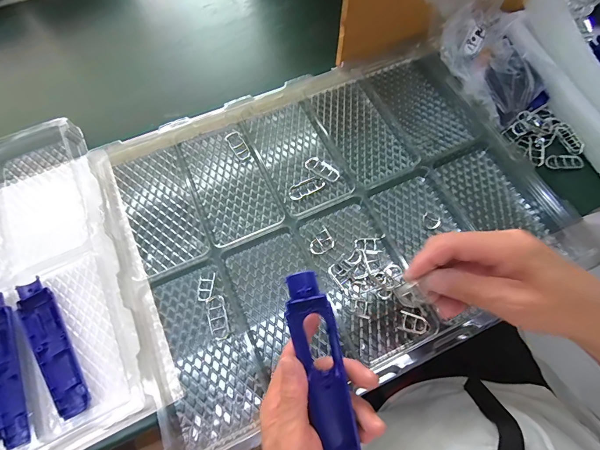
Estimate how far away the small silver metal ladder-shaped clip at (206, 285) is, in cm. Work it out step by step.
Endpoints: (212, 272), (205, 302)
Real size: about 3.8 cm
Apparent size = sqrt((212 - 205)^2 + (302 - 272)^2) = 31 px
Focal length: about 320 px
Distance = focal length * real size / apparent size = 320 * 3.8 / 31 = 39.2 cm
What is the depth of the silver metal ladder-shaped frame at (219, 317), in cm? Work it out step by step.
Endpoints: (213, 295), (222, 340)
Real size: about 5.4 cm
Apparent size = sqrt((222 - 213)^2 + (340 - 295)^2) = 46 px
Distance = focal length * real size / apparent size = 320 * 5.4 / 46 = 37.6 cm
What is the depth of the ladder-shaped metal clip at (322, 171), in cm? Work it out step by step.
Endpoints: (306, 160), (338, 178)
Real size: about 5.3 cm
Apparent size = sqrt((338 - 306)^2 + (178 - 160)^2) = 37 px
Distance = focal length * real size / apparent size = 320 * 5.3 / 37 = 45.8 cm
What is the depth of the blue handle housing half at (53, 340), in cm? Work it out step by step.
Endpoints: (28, 284), (78, 414)
Real size: about 15.9 cm
Apparent size = sqrt((78 - 28)^2 + (414 - 284)^2) = 139 px
Distance = focal length * real size / apparent size = 320 * 15.9 / 139 = 36.6 cm
